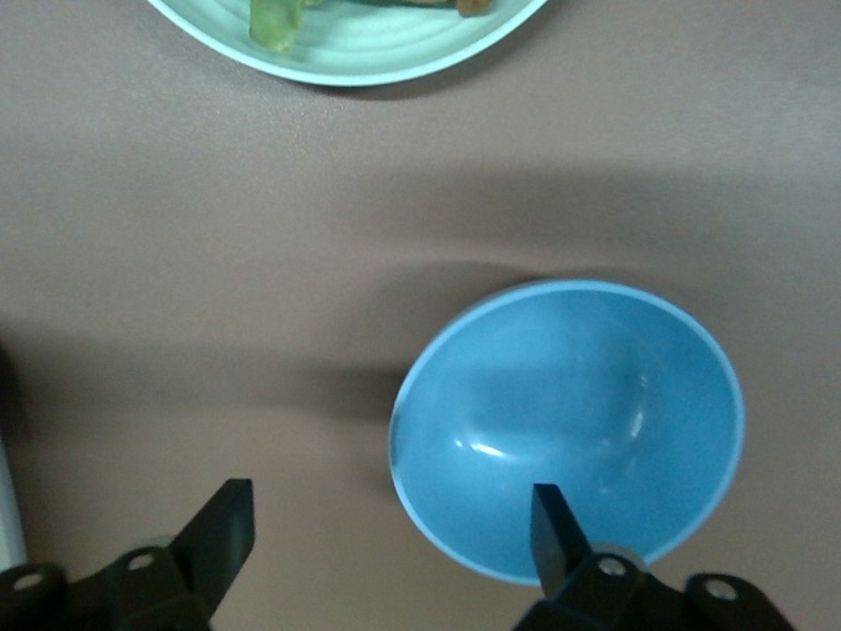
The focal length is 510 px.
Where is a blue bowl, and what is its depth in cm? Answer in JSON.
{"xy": [582, 387], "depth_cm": 24.1}
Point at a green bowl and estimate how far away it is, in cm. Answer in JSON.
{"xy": [355, 42], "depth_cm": 19.3}
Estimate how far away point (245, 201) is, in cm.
22.1
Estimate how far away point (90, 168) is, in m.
0.217
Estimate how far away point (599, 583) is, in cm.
10.2
